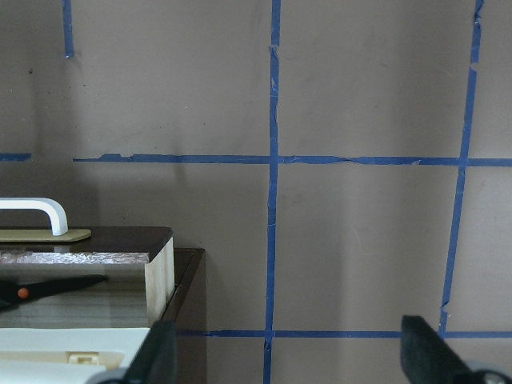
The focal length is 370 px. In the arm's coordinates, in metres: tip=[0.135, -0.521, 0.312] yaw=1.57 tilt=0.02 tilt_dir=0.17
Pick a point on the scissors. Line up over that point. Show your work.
Scissors: pixel (13, 294)
Where the gripper would land: (266, 205)
Error right in the image ≈ -0.249 m
Error up in the image ≈ -0.061 m
Image right, in the arm's axes = (cos(yaw), sin(yaw)) = (cos(1.57), sin(1.57)) = (0.001, 1.000)
Image up, in the arm's axes = (-sin(yaw), cos(yaw)) = (-1.000, 0.001)
Move = error right × image right + error up × image up = -0.249 × (0.001, 1.000) + (-0.061) × (-1.000, 0.001) = (0.061, -0.249) m
Goal = tip + move = (0.135, -0.521) + (0.061, -0.249) = (0.196, -0.770) m
Distance to move = √(0.061² + (-0.249)²) = 0.256 m
Lined up to begin with (within 0.02 m)? 0.256 ≥ 0.02, so no
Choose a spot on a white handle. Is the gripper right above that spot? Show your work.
White handle: pixel (54, 210)
Where the gripper would land: (266, 205)
Error right in the image ≈ -0.204 m
Error up in the image ≈ 0.020 m
Image right, in the arm's axes = (cos(yaw), sin(yaw)) = (cos(1.57), sin(1.57)) = (0.001, 1.000)
Image up, in the arm's axes = (-sin(yaw), cos(yaw)) = (-1.000, 0.001)
Move = error right × image right + error up × image up = -0.204 × (0.001, 1.000) + 0.020 × (-1.000, 0.001) = (-0.020, -0.204) m
Goal = tip + move = (0.135, -0.521) + (-0.020, -0.204) = (0.115, -0.725) m
Distance to move = √((-0.020)² + (-0.204)²) = 0.205 m
Lined up (within 0.02 m)? 0.205 ≥ 0.02, so no
